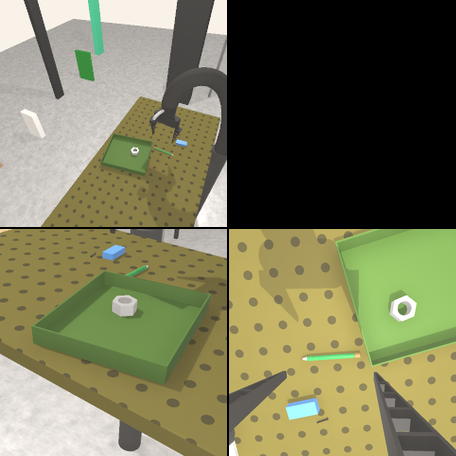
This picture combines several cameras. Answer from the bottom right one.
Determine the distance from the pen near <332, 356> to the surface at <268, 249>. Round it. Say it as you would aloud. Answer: Twenty-two centimetres.
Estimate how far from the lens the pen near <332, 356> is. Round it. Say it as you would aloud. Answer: Twenty-six centimetres.
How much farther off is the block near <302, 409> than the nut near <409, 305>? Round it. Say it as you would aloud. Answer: Five centimetres.
